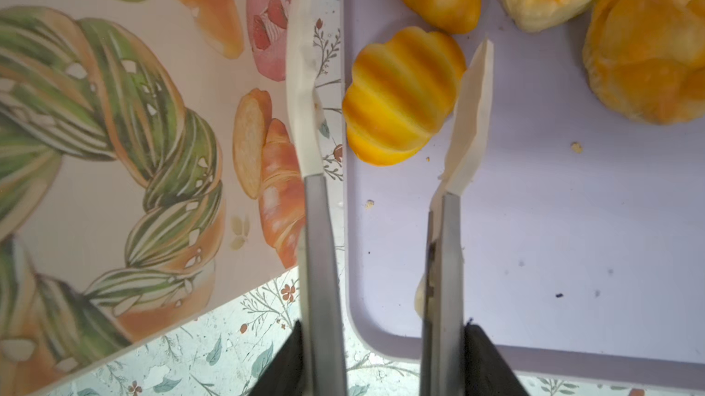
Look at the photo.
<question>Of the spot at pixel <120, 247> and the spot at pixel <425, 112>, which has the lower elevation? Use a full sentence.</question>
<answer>The one that's lower is the spot at pixel <425, 112>.</answer>
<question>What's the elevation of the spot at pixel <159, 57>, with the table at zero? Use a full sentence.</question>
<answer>Relative to the table, the height of the spot at pixel <159, 57> is 5.0 inches.</answer>
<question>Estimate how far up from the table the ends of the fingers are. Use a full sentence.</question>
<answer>To bring its tips level with the table, the hand must descend 5.0 inches.</answer>
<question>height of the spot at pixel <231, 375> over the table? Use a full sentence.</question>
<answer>Measured up from the table, the spot at pixel <231, 375> is at 0.0 inches.</answer>
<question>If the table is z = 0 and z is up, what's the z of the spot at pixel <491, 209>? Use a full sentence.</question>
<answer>Relative to the table, the height of the spot at pixel <491, 209> is 0.0 inches.</answer>
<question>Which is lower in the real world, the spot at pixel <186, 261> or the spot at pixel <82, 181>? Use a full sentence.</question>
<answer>Of the spot at pixel <186, 261> and the spot at pixel <82, 181>, the spot at pixel <186, 261> is lower.</answer>
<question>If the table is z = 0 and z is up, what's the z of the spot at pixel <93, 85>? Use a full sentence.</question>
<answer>Relative to the table, the height of the spot at pixel <93, 85> is 5.9 inches.</answer>
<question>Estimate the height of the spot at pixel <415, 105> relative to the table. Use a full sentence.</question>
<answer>Relative to the table, the height of the spot at pixel <415, 105> is 1.7 inches.</answer>
